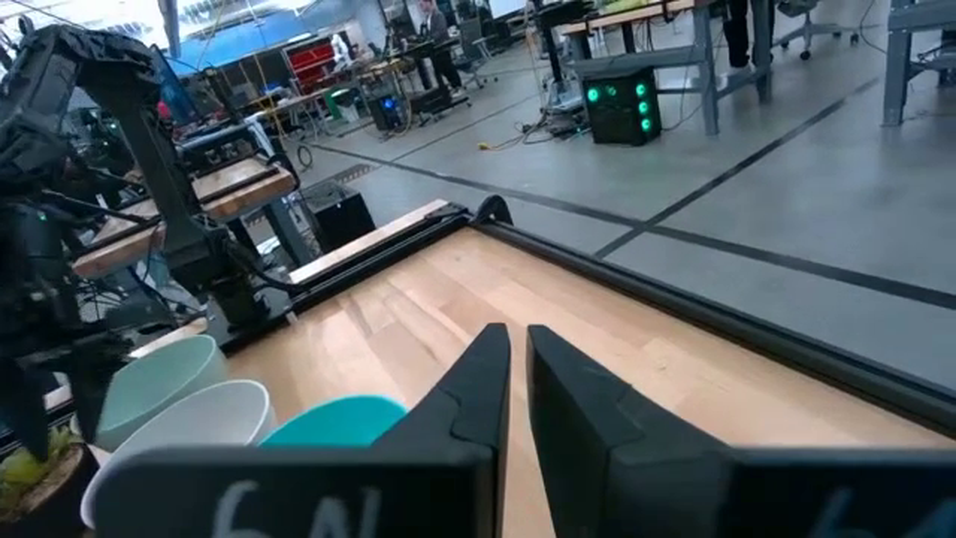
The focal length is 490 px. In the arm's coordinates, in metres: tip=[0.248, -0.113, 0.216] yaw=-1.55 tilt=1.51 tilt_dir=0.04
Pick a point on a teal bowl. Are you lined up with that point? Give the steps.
Teal bowl: at (350, 420)
Spot straight below the gripper: below the image
Offset right in the image ≈ -0.159 m
Offset up in the image ≈ 0.184 m
Image right, in the arm's axes = (cos(yaw), sin(yaw)) = (cos(-1.55), sin(-1.55)) = (0.021, -1.000)
Image up, in the arm's axes = (-sin(yaw), cos(yaw)) = (1.000, 0.021)
Move = offset right × image right + offset up × image up = -0.159 × (0.021, -1.000) + 0.184 × (1.000, 0.021) = (0.181, 0.163) m
Target = tip + move = (0.248, -0.113) + (0.181, 0.163) = (0.429, 0.050) m
Distance to move = √(0.181² + 0.163²) = 0.244 m
Lined up (within 0.02 m)? 0.244 ≥ 0.02, so no
